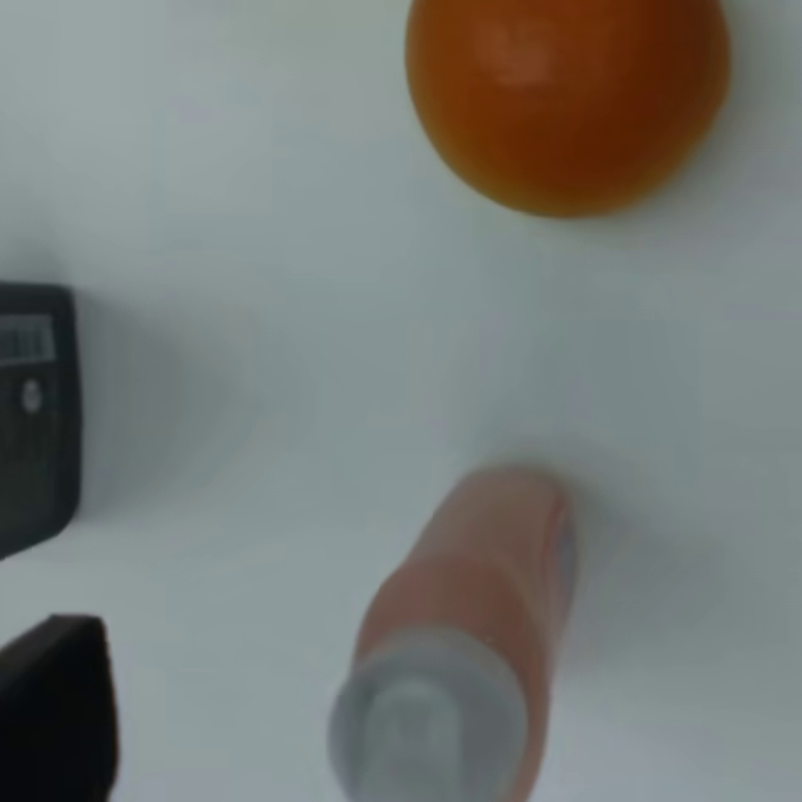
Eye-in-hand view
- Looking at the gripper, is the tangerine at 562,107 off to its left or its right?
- Right
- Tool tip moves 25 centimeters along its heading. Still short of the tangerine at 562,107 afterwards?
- No
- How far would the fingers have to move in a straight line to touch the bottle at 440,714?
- Around 2.7 centimeters
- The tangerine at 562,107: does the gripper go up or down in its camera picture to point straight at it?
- Up
